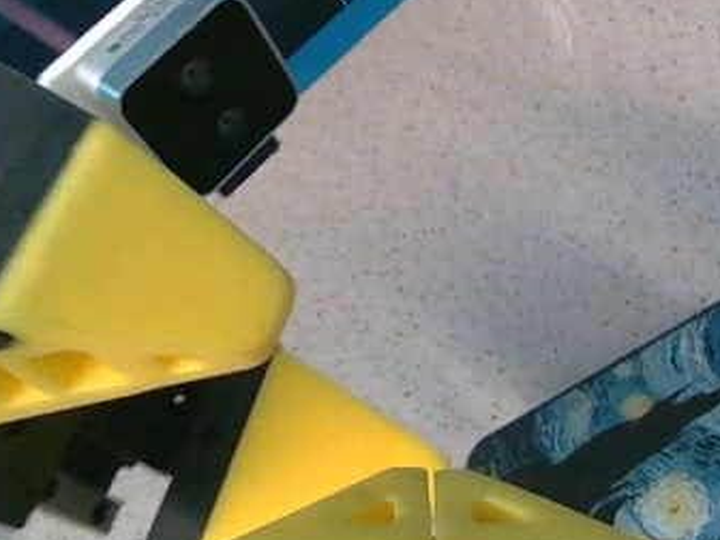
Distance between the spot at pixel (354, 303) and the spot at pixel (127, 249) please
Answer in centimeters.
39.9
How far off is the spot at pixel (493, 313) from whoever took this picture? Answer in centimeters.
45.6
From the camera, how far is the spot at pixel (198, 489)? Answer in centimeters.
21.1
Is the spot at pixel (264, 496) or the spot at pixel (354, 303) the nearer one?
spot at pixel (264, 496)
